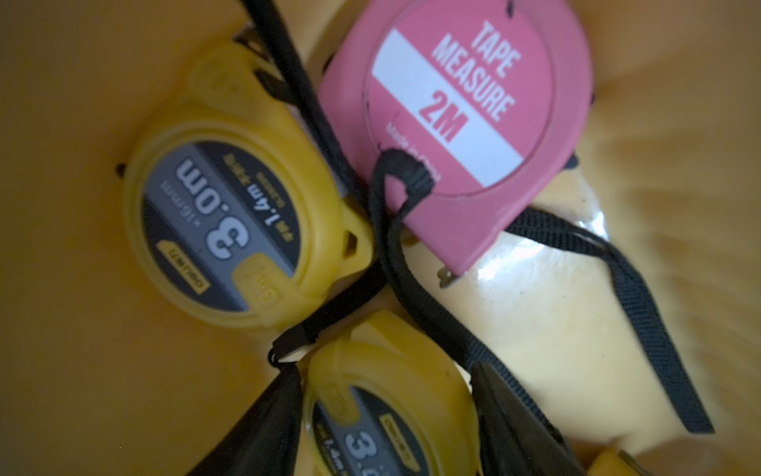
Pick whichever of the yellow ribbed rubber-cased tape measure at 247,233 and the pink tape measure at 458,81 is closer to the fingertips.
The yellow ribbed rubber-cased tape measure.
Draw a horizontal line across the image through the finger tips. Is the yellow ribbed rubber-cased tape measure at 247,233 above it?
Yes.
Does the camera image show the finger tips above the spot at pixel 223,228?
No.
